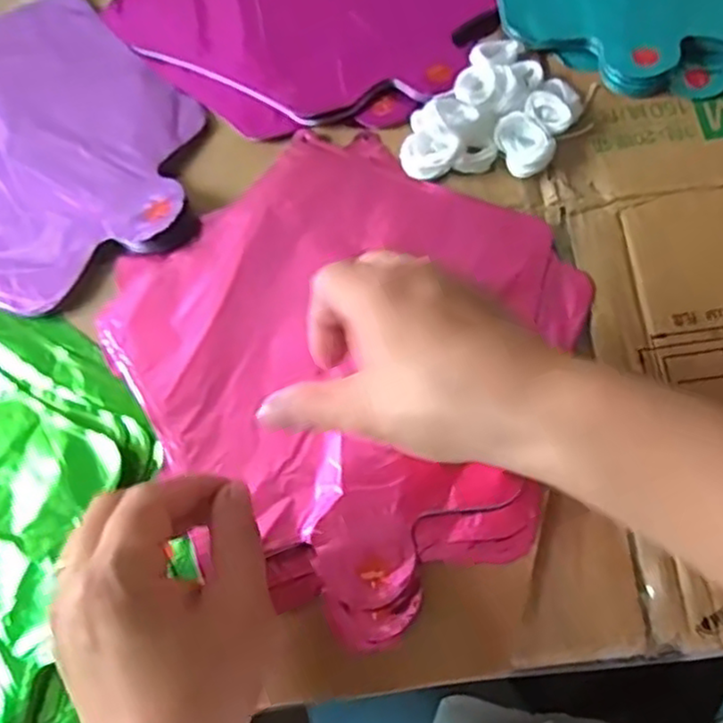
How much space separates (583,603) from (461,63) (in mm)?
331

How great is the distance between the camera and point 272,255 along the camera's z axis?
0.411 meters

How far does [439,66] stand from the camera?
1.461 feet

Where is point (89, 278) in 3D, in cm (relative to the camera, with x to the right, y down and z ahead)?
(-14.9, -4.3, 43.4)

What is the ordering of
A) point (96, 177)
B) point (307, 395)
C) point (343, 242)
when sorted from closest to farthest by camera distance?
point (307, 395)
point (343, 242)
point (96, 177)

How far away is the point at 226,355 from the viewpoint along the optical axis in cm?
39.1

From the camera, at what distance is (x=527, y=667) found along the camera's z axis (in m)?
0.305

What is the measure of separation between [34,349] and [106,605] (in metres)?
0.210

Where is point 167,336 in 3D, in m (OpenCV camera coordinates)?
(-0.100, -0.010, 0.400)

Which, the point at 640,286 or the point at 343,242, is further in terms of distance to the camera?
the point at 343,242

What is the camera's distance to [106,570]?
0.251 meters

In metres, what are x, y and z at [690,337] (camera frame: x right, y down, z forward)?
(0.175, -0.012, 0.352)

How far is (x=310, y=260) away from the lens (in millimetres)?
404

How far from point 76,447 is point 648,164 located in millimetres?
348

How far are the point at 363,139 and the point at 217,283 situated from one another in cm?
12.6

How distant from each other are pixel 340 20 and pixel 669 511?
1.270 ft

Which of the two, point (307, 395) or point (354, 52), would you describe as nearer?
point (307, 395)

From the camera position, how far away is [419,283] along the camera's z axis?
26.6 cm

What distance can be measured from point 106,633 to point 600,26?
1.404 feet

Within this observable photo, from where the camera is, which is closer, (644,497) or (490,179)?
(644,497)

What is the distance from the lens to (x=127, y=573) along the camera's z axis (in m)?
0.253

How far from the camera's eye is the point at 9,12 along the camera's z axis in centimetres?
55.4

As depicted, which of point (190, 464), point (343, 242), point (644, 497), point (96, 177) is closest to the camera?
point (644, 497)
